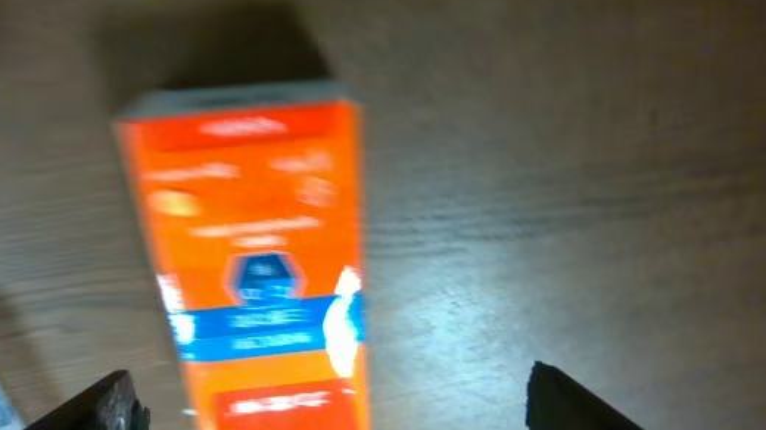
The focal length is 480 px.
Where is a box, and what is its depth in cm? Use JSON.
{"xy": [240, 150], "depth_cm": 14.2}
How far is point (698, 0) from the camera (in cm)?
17.1
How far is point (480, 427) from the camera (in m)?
0.251
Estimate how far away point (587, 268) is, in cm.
21.5
